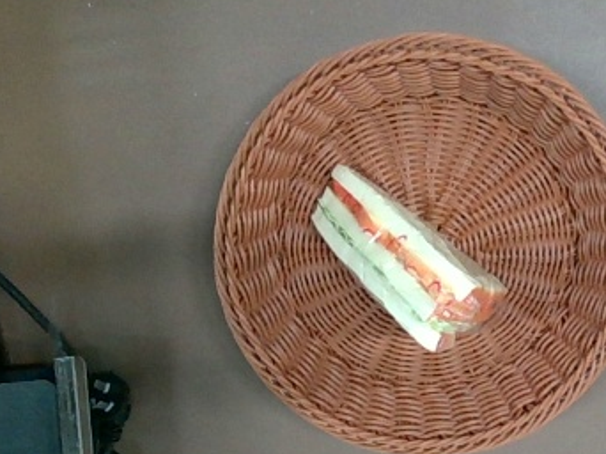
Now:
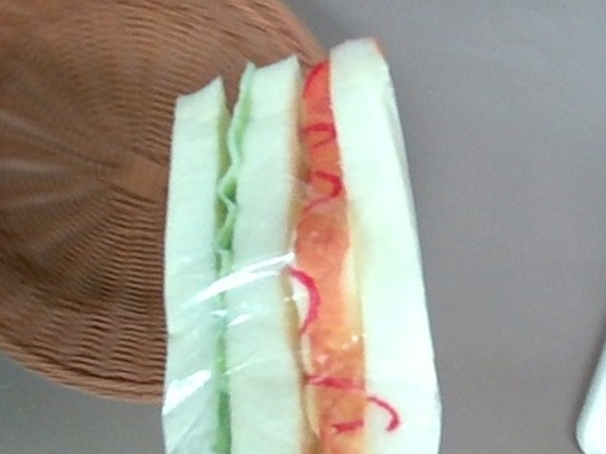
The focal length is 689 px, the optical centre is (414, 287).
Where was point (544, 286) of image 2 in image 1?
out of view
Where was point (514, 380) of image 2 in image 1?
out of view
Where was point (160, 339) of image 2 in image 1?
[462, 393]
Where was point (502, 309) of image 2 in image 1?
out of view
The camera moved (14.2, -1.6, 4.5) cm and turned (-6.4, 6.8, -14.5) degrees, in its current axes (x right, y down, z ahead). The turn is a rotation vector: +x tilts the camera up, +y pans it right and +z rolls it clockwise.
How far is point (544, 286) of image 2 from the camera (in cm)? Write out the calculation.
Match in image 1: out of view, so can't triangulate
Depth by eye ≈ 50.3 cm
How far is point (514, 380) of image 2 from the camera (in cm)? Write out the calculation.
Match in image 1: out of view, so can't triangulate
Depth by eye ≈ 53.0 cm
